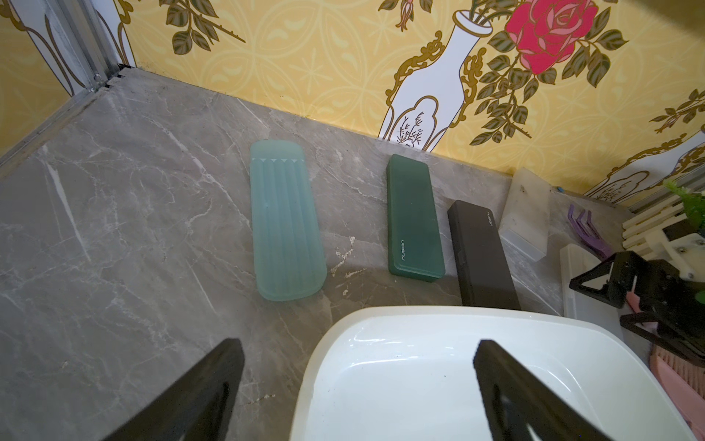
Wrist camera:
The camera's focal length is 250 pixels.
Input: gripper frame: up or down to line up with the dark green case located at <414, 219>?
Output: Down
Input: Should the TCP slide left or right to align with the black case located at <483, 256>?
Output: Right
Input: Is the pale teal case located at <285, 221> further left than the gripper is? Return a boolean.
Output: True
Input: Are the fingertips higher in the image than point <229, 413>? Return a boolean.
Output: True
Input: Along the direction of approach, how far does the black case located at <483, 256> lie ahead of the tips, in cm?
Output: 22.3 cm
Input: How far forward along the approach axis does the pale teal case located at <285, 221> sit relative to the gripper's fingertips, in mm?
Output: 211 mm
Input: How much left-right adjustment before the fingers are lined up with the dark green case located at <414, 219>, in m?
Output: Right by 0.084 m
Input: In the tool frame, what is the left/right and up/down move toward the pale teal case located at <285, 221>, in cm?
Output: Left by 8.7 cm, then down by 6.1 cm
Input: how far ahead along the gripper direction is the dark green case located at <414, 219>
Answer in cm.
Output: 24.5 cm
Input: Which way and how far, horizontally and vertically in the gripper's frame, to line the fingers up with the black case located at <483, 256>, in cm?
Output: Right by 18.1 cm, then down by 11.9 cm
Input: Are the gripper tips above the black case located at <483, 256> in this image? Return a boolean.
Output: False
